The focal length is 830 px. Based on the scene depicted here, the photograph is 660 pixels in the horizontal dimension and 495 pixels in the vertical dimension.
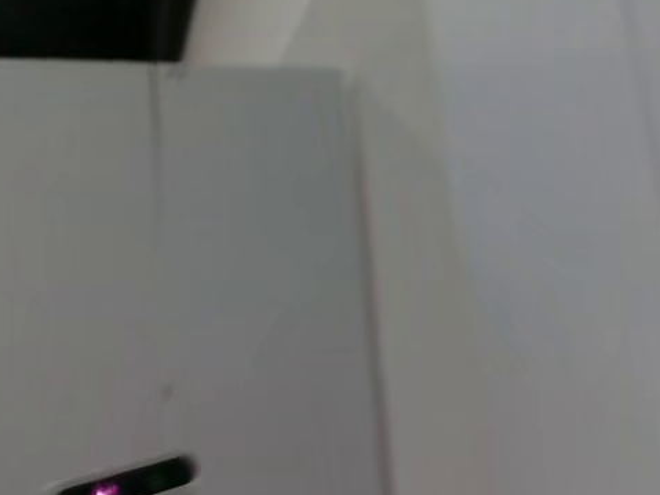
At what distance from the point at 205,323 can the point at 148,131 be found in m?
0.35

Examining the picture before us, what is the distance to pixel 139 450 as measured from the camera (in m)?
1.37

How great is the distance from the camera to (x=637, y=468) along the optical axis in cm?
78.6

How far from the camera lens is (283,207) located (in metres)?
1.48

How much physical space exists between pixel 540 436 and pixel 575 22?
44.2 cm

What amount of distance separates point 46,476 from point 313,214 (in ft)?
2.06

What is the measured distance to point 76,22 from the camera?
400.1cm

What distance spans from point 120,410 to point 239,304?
10.44 inches

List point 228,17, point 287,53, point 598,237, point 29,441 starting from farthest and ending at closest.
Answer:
1. point 228,17
2. point 287,53
3. point 29,441
4. point 598,237

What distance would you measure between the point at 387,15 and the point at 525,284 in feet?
1.83

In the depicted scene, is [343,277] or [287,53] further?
[287,53]

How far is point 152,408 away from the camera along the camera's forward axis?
4.532 feet

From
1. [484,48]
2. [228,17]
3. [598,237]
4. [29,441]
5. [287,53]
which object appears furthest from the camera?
[228,17]

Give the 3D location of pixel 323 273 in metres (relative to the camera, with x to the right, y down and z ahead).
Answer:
(-0.012, 0.046, 1.468)

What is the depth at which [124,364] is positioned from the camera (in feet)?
4.56

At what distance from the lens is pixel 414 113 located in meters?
1.23

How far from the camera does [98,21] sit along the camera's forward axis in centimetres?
400.5

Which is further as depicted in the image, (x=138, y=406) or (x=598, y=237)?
(x=138, y=406)

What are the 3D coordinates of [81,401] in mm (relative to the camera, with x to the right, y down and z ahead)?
(-411, 256, 1368)

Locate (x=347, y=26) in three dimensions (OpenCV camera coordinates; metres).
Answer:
(0.031, -0.392, 1.505)

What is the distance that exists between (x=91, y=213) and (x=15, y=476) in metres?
0.45

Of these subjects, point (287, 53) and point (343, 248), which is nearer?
point (343, 248)

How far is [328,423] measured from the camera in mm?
1418
